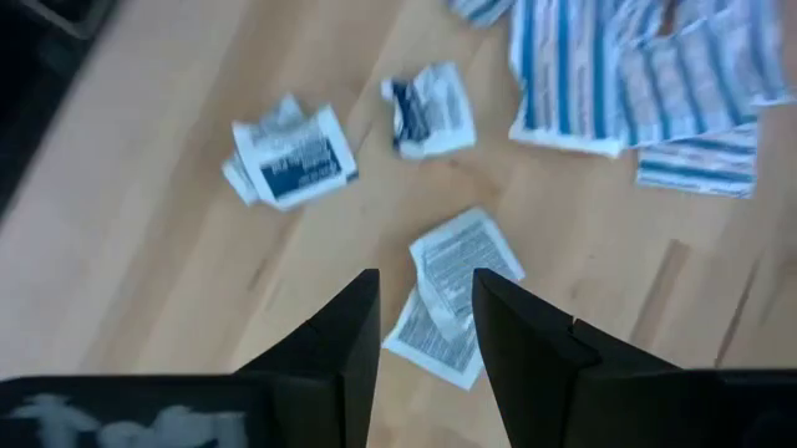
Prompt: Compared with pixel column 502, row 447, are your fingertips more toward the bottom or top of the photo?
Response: top

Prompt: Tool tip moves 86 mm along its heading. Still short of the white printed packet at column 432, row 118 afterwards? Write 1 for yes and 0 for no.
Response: 1

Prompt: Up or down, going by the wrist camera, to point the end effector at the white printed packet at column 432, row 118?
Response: up

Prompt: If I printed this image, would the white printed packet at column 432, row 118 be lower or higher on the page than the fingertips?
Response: higher

